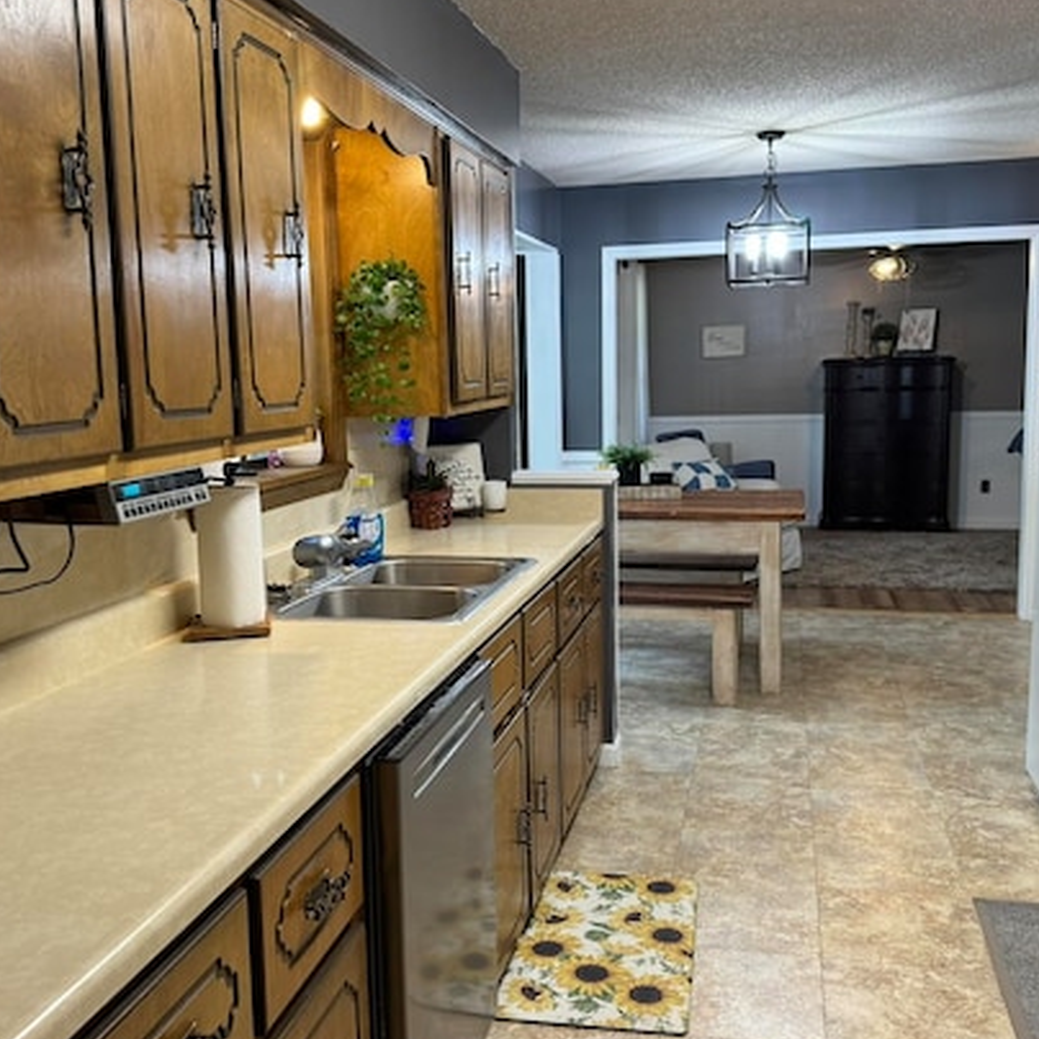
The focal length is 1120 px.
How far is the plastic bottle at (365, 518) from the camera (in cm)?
297.7
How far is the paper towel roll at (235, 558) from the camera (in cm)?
220.9
